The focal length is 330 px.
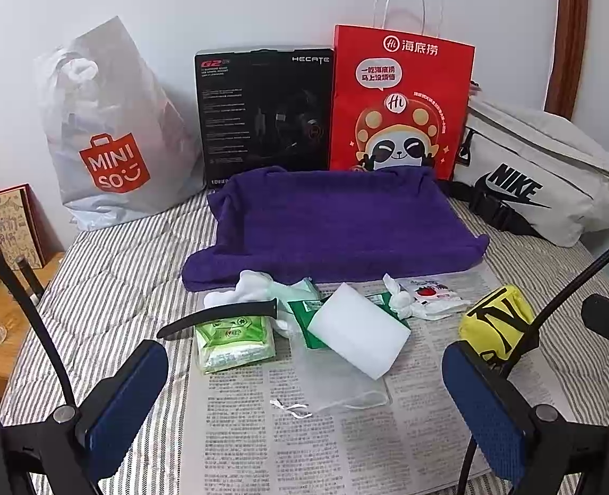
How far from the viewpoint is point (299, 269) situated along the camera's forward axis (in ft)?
1.217

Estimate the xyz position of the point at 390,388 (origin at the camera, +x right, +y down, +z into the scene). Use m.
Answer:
(0.080, 0.131, 0.278)

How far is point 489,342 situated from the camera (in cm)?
28.3

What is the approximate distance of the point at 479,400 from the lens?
0.080 m

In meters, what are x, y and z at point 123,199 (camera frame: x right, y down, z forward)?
(-0.277, -0.073, 0.442)

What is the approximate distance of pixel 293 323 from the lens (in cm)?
30.5

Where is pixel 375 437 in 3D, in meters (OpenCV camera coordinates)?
(0.060, 0.160, 0.239)

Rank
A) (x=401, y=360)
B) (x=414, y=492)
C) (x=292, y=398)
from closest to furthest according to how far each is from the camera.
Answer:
1. (x=414, y=492)
2. (x=292, y=398)
3. (x=401, y=360)

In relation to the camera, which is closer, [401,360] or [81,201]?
[401,360]

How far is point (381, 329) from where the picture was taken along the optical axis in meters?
0.281

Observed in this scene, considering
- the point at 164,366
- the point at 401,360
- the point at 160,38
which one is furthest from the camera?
the point at 160,38

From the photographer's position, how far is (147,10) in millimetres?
410

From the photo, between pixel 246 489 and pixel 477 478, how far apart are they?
193 mm

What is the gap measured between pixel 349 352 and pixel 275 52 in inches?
16.24

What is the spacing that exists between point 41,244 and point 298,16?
79.9 centimetres

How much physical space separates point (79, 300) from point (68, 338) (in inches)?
2.43

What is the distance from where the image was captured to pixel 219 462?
0.219 m

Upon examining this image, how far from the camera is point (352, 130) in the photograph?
504mm

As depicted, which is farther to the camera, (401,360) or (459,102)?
(459,102)

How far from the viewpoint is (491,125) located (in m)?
0.470

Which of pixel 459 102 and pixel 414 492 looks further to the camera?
pixel 459 102

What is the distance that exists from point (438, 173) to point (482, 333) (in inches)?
13.70

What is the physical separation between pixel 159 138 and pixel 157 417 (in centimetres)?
35.8
